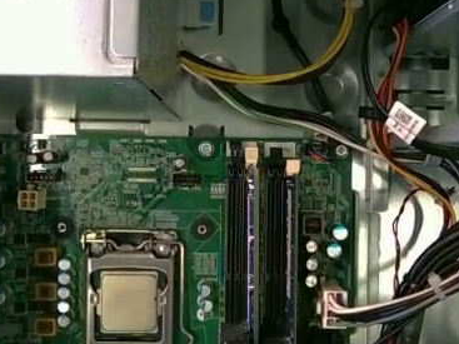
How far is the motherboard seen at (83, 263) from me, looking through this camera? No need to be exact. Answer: 0.26 meters
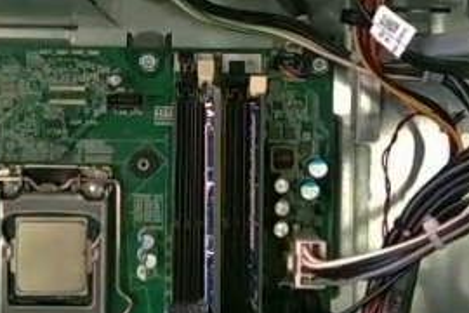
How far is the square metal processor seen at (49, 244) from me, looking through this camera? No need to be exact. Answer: 0.28 meters
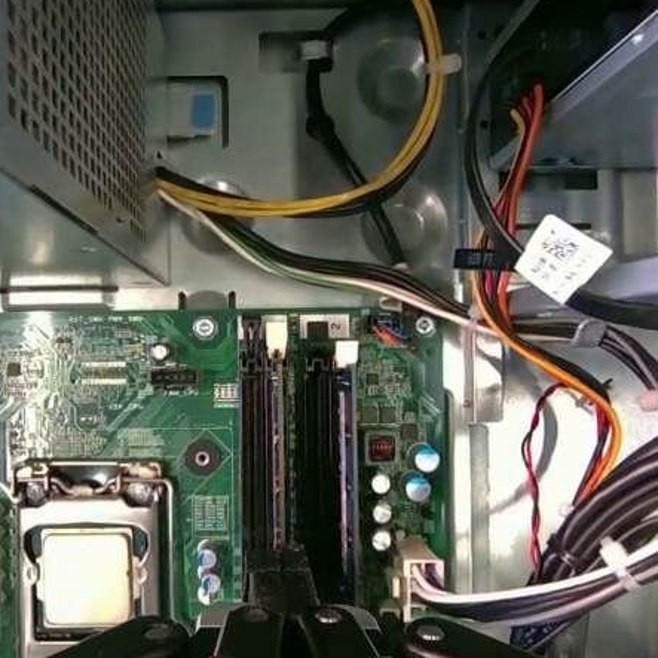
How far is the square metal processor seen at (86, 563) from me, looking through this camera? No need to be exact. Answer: 0.19 meters
